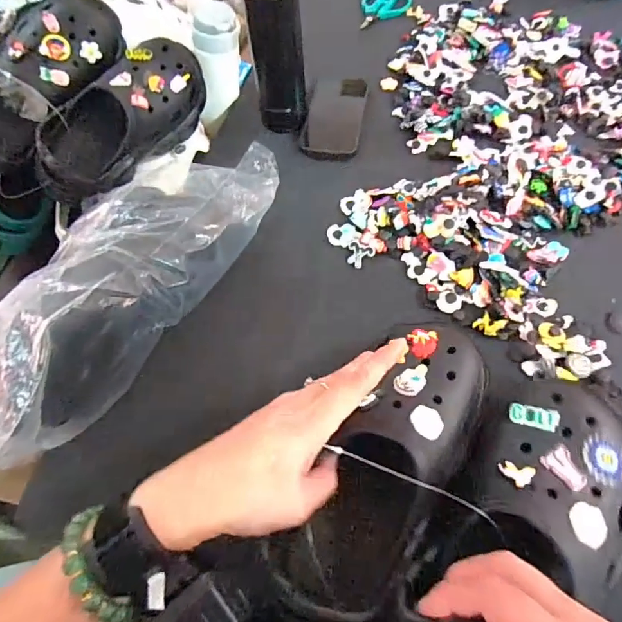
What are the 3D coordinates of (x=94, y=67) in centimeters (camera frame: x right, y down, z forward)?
(-26.4, -30.0, 54.2)

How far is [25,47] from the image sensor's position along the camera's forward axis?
507 mm

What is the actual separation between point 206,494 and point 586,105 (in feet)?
2.174

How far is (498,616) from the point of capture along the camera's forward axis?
0.229 meters

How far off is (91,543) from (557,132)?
0.649 m

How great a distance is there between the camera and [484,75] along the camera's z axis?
64.8cm

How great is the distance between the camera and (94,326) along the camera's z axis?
36.9 cm

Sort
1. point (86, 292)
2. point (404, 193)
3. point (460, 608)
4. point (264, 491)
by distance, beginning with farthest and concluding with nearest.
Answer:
point (404, 193)
point (86, 292)
point (264, 491)
point (460, 608)

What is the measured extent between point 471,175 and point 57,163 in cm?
47.4

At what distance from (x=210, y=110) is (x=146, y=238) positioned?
1.122 feet

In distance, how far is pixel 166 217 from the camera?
0.425 metres

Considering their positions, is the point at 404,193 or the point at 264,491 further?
the point at 404,193

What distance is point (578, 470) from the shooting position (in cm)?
30.9

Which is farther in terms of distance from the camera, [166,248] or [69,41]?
[69,41]

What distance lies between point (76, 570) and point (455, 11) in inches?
34.18

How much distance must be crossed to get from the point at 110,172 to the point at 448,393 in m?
0.457

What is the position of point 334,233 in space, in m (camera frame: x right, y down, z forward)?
(0.027, -0.091, 0.516)

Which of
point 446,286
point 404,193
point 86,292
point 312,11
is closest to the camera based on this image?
point 86,292

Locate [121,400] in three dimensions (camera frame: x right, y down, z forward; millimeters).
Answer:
(-173, 79, 432)

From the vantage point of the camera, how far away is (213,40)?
1.911ft

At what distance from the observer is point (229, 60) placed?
0.615 meters

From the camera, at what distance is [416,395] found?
340 millimetres

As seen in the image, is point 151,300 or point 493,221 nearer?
point 151,300
